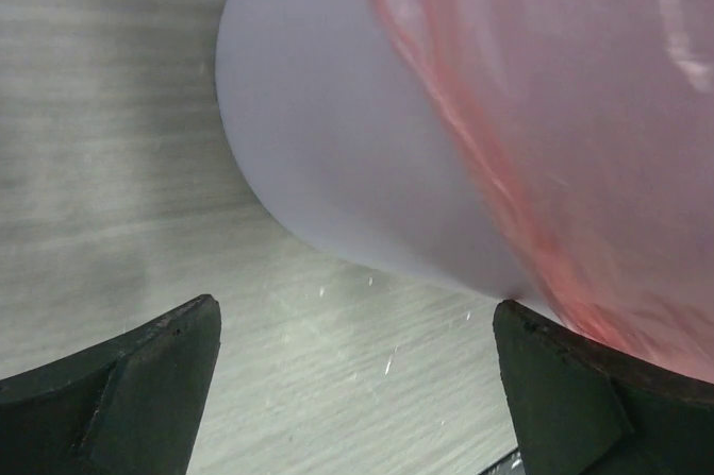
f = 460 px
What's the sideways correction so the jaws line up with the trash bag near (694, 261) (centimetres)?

7.1 cm to the right

